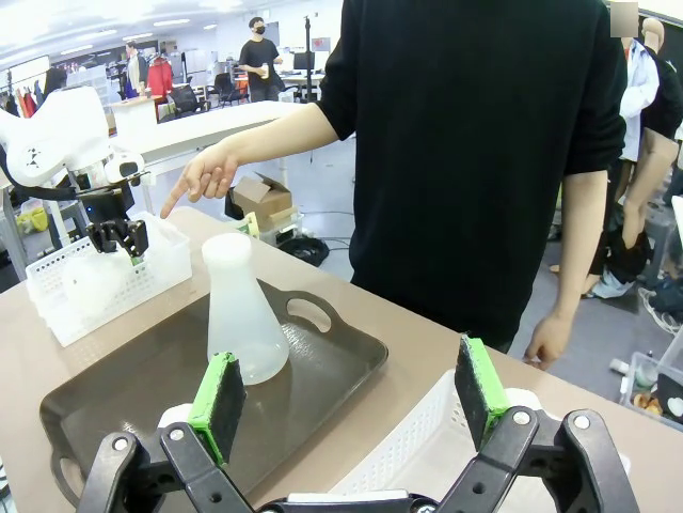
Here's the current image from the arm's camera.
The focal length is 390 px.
depth from camera for the point at (113, 179)
Answer in millimetres.
about 526 millimeters

So how far is the point at (59, 498) from the point at (621, 353) in millimetres?
about 1884 millimeters

Of the two, the point at (433, 71) and the point at (428, 424), which one is farther back?
the point at (433, 71)

From the camera, how far is the point at (411, 450) in millimetres?
about 352 millimeters

How far off is the point at (621, 353) from whoever took this picture in millimetres?
about 1359 millimeters

